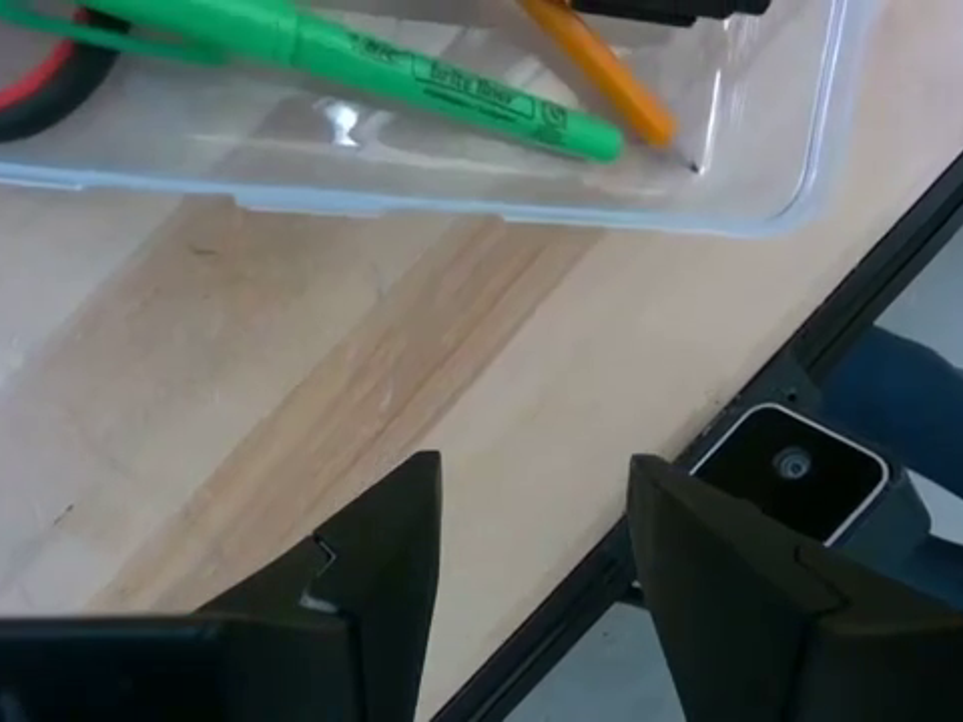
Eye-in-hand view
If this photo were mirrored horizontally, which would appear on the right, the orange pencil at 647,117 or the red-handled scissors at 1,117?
The red-handled scissors

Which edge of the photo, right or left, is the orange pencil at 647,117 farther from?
Left

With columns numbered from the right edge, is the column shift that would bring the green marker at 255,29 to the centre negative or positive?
Negative

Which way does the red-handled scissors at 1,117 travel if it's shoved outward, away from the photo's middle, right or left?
Left

